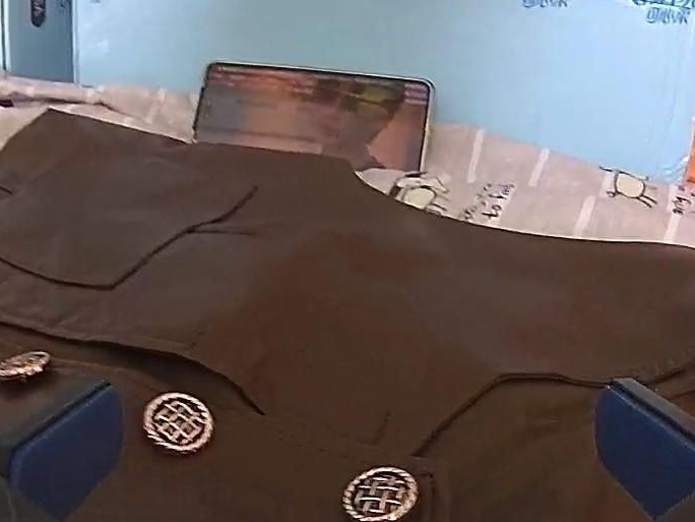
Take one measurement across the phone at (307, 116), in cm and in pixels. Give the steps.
Actual span ≈ 15.9 cm
Endpoints: (197, 106), (427, 128)
Span in pixels = √((427 - 197)² + (128 - 106)²) = 231 px
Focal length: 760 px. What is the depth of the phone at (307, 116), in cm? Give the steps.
Distance = focal length × actual span / span in pixels = 760 × 15.9 / 231 = 52.3 cm
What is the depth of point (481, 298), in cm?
30.7
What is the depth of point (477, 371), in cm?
25.9
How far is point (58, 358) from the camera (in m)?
0.25
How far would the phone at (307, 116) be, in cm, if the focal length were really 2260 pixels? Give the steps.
Distance = focal length × actual span / span in pixels = 2260 × 15.9 / 231 = 155.6 cm
